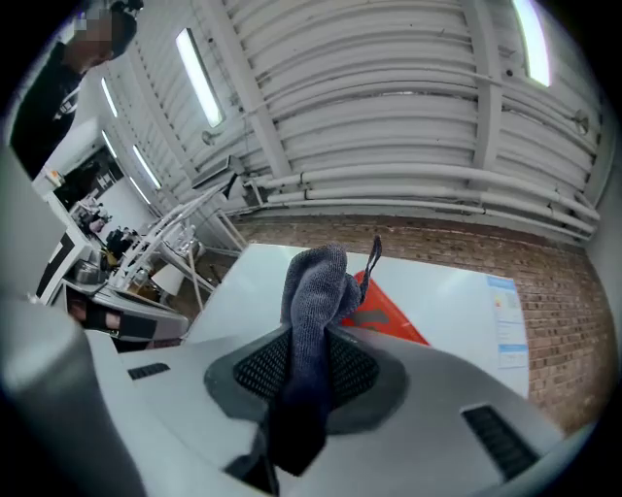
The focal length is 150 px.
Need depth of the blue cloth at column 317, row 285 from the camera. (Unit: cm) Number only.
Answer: 10.2
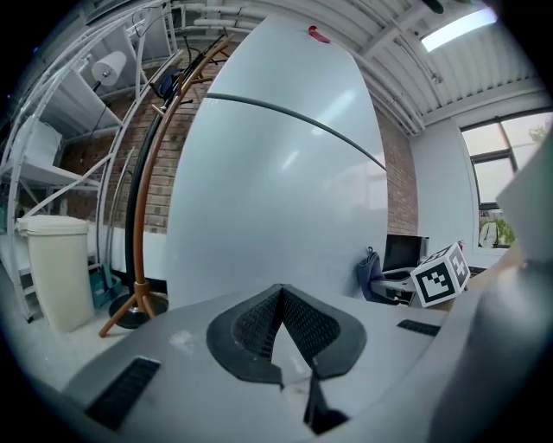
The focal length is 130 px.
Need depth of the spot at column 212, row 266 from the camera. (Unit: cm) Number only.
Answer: 16.7
